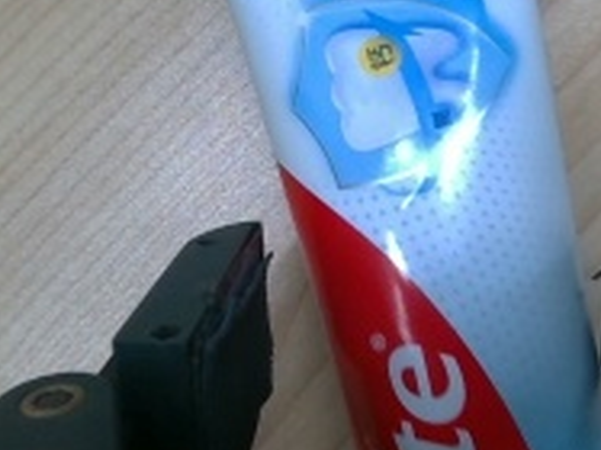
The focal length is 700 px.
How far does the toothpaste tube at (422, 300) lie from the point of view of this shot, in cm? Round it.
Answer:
9 cm
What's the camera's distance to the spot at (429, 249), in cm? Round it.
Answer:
9 cm
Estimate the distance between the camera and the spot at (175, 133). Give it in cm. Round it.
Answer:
13 cm
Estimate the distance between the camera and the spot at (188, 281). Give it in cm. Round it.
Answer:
9 cm
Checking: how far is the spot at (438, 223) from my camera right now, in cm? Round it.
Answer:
9 cm
